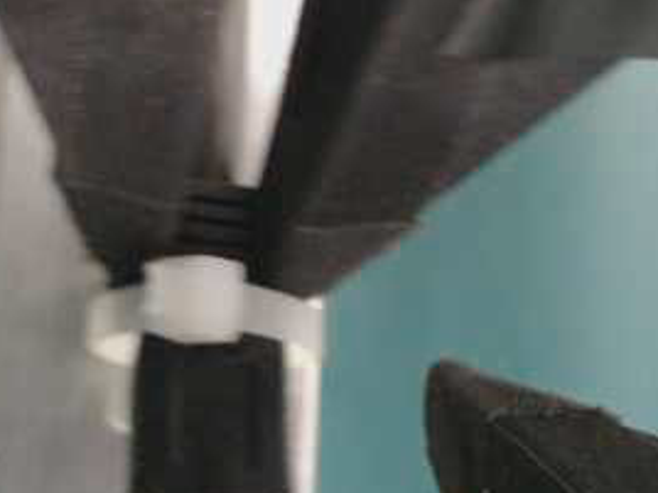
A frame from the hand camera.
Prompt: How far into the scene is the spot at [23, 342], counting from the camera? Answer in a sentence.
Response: The distance from the camera to the spot at [23, 342] is 0.193 metres.

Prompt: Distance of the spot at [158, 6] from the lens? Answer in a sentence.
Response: The camera's distance to the spot at [158, 6] comes out to 0.103 metres.

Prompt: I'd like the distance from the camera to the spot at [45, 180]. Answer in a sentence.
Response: The spot at [45, 180] is at a depth of 0.200 metres.

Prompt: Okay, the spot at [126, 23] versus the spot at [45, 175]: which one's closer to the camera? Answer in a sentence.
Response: Of the two, the spot at [126, 23] and the spot at [45, 175], the one nearest the camera is the spot at [126, 23].

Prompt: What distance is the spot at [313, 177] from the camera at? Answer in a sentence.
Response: The camera sees the spot at [313, 177] at a depth of 0.127 metres.

